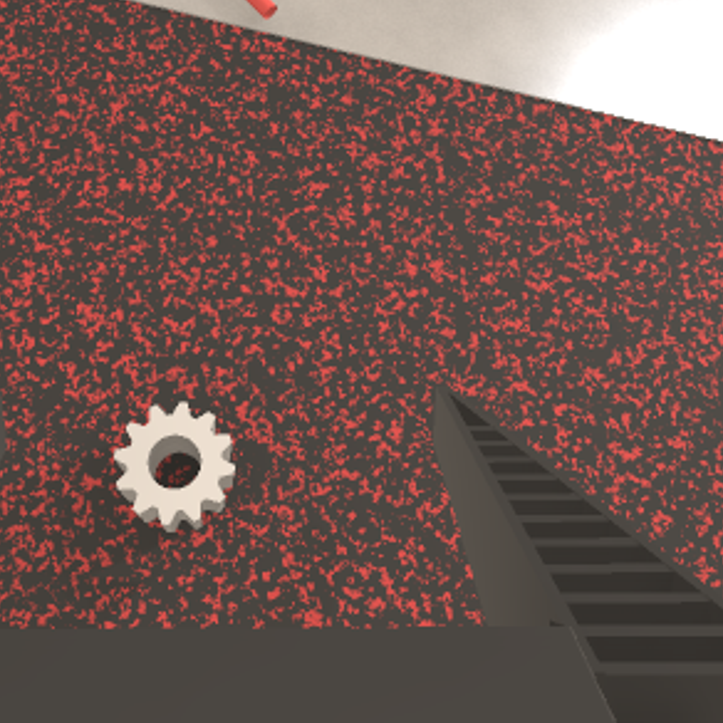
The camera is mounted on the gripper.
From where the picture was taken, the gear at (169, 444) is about 7.4 inches away.
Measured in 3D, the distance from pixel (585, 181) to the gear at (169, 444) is 5.0 inches.
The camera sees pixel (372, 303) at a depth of 8.5 inches.
